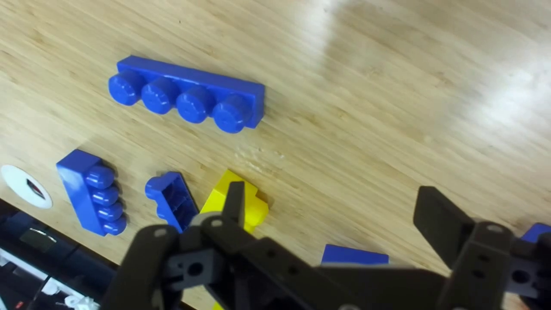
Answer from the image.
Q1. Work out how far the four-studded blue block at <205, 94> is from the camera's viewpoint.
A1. 24.9 cm from the camera.

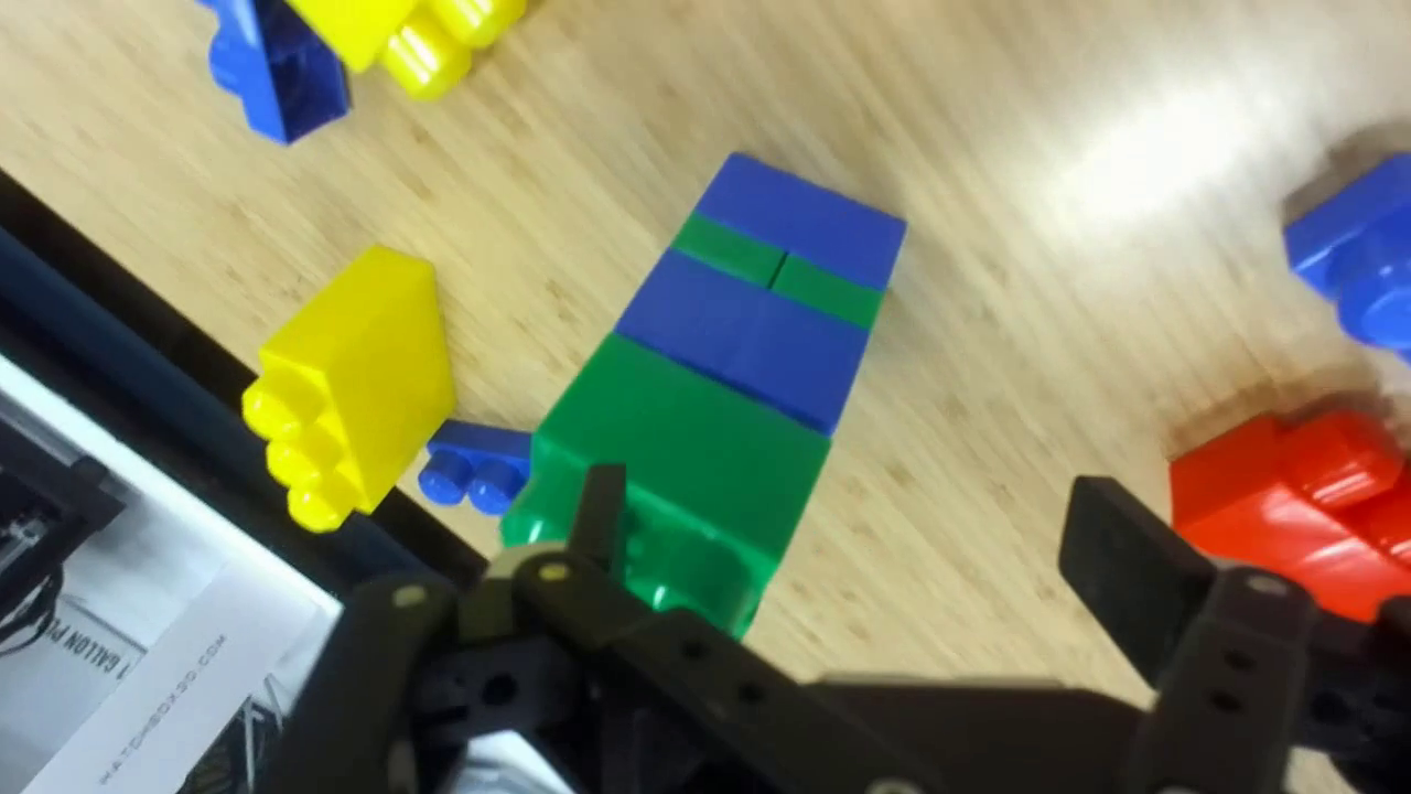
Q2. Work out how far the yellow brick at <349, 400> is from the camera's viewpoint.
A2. 33.4 cm from the camera.

